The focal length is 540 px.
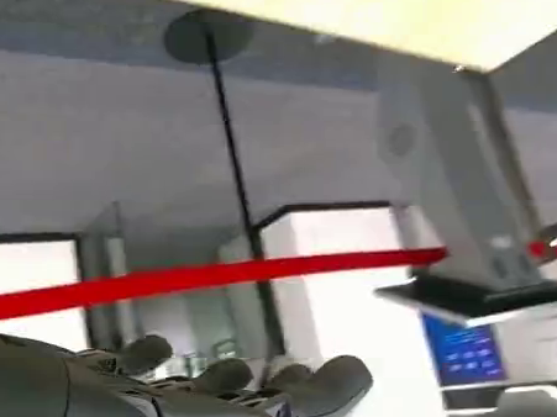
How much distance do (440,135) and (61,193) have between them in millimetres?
1978

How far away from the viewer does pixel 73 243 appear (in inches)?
126.52

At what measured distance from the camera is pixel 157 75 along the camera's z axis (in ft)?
6.291

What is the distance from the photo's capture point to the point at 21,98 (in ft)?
6.087

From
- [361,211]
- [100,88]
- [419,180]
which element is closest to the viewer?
[419,180]

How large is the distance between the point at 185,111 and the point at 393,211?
2.148 m

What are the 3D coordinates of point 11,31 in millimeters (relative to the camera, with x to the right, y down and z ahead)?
(-788, -523, 1544)

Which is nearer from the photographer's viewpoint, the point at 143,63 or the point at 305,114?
the point at 143,63

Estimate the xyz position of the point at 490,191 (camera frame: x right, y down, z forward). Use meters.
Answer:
(0.545, -0.041, 1.434)

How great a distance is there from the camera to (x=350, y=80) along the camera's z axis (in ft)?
7.343

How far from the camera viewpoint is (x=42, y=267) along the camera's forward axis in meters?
3.096

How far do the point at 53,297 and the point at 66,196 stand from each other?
193.4 cm

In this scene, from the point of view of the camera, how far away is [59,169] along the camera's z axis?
2.425m

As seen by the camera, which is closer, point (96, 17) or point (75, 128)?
point (96, 17)

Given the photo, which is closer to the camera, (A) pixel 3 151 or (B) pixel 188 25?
(B) pixel 188 25

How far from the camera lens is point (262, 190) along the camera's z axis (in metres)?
3.251

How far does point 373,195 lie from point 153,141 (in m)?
1.901

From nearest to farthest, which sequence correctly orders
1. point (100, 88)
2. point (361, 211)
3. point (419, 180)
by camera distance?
point (419, 180) → point (100, 88) → point (361, 211)

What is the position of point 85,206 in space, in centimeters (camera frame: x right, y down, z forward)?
(-107.7, -1.0, 290.8)

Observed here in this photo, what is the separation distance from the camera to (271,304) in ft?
12.410

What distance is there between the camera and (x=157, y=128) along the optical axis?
2.281 meters

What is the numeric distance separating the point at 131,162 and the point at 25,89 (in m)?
0.748

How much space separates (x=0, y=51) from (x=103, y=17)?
0.348 metres
